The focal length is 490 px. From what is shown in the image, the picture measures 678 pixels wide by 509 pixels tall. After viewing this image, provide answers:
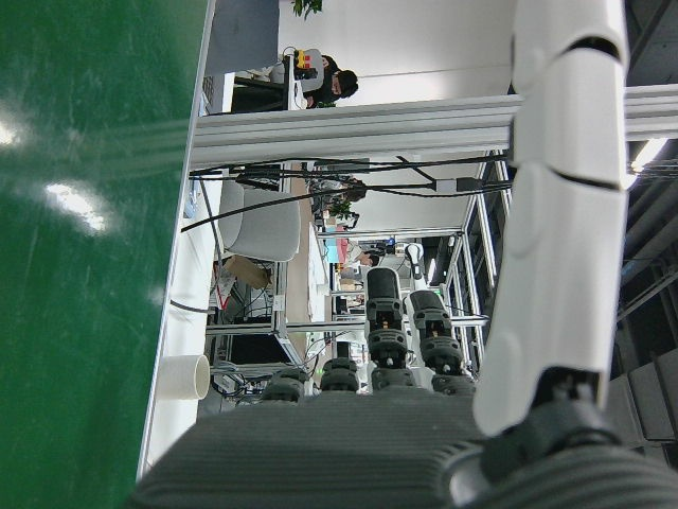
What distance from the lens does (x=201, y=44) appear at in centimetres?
46.8

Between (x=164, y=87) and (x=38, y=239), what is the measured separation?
0.190 metres

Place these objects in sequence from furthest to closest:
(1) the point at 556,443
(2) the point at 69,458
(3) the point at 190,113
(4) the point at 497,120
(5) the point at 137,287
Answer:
(4) the point at 497,120 → (3) the point at 190,113 → (5) the point at 137,287 → (2) the point at 69,458 → (1) the point at 556,443

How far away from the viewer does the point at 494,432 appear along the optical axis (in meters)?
0.100

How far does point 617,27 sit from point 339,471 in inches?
6.15

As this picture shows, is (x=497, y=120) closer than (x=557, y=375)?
No

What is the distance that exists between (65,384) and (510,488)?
0.216 metres

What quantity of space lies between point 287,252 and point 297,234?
0.357 feet

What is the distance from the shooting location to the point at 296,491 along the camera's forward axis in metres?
0.091

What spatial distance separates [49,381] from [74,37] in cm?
16.2

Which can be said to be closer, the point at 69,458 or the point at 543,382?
the point at 543,382

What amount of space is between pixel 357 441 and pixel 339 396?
0.020 m

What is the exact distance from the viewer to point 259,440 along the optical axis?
0.103 meters

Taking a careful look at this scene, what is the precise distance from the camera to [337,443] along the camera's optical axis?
0.335 ft

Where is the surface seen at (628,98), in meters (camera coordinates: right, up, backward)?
(0.339, 0.188, -0.576)

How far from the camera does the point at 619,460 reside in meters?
0.081

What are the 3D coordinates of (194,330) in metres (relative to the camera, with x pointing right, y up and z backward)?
(-0.349, -0.173, -1.175)

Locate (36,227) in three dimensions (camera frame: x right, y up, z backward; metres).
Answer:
(-0.130, 0.013, -0.209)

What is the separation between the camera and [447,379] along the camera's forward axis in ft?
0.698

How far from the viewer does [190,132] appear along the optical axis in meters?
0.423

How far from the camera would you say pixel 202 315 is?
1242 mm

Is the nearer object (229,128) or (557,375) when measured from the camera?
(557,375)

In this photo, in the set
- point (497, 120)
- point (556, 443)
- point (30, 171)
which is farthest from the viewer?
point (497, 120)
